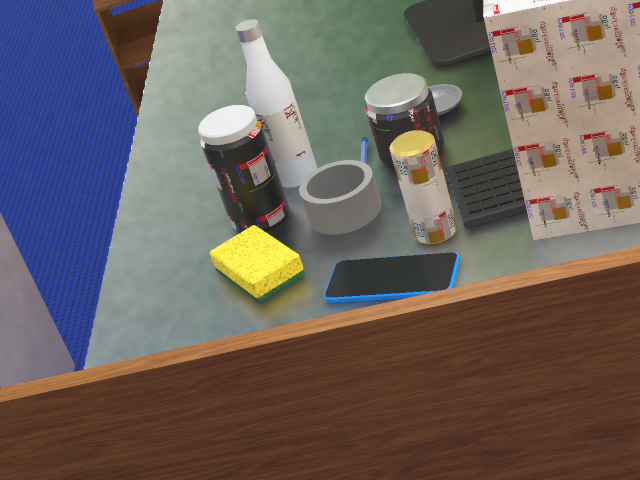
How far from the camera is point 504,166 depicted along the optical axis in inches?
65.82

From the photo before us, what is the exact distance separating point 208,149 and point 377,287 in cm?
29.0

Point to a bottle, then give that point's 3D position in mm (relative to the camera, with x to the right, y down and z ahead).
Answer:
[275, 108], at (-58, -170, 1734)

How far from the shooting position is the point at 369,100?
1736 millimetres

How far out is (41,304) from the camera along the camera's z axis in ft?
10.176

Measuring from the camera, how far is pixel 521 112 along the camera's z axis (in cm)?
146.1

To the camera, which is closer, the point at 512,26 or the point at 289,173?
the point at 512,26

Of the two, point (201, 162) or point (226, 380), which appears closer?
point (226, 380)

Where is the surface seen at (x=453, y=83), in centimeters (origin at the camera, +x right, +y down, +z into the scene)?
(19.1, -22.3, 191.4)

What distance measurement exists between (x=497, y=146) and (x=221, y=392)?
0.710m

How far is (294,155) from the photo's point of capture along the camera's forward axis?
5.826ft

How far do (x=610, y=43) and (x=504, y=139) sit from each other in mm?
366

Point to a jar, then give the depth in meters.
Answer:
(243, 168), 1.674 meters

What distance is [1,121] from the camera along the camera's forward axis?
4487 mm

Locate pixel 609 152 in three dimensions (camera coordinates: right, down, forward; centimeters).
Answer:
(32.0, -9.7, 148.0)

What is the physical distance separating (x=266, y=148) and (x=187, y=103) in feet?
1.425

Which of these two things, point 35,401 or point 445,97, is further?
point 445,97

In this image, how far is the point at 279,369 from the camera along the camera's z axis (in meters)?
1.150

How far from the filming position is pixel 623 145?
147.3 centimetres
